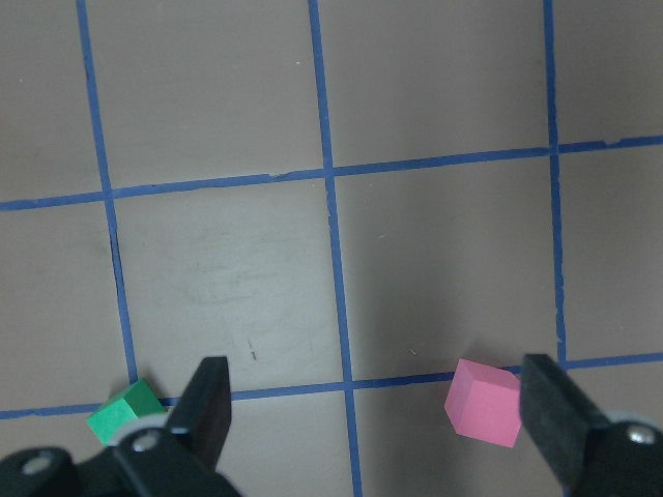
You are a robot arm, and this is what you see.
- Knock the pink cube @ (484, 392) into the green cube @ (137, 401): which way does the green cube @ (137, 401) go on camera, right or left?
(A) left (B) right
- A
- Seen from the wrist camera, if the arm fetches the green cube @ (137, 401) and brings it back to the gripper's starting point, is the trip out a move to the left?
(A) no (B) yes
- B
- To centre the pink cube @ (484, 392) in view, should the wrist camera pan right or left?
(A) left (B) right
- B
